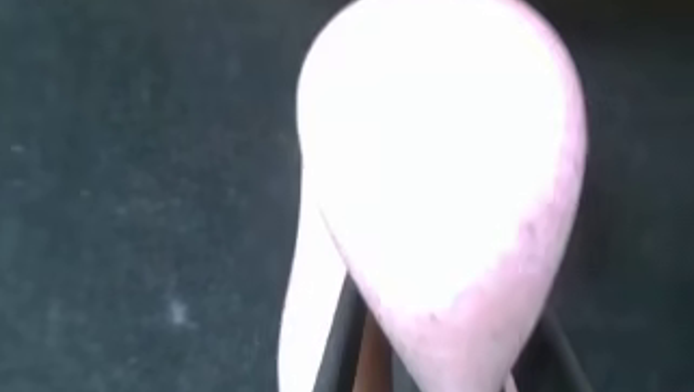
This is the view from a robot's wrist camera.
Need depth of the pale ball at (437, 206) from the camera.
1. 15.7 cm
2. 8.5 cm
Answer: 2
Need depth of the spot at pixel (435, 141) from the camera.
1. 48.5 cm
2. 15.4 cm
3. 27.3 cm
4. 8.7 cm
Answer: 4
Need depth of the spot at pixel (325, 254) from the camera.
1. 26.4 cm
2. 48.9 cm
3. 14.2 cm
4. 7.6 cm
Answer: 3
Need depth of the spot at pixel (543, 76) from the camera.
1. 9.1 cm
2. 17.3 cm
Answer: 1
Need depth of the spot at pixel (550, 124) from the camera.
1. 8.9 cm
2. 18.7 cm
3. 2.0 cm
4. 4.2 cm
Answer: 1
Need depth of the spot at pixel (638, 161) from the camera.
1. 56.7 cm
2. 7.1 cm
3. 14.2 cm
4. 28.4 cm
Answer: 3
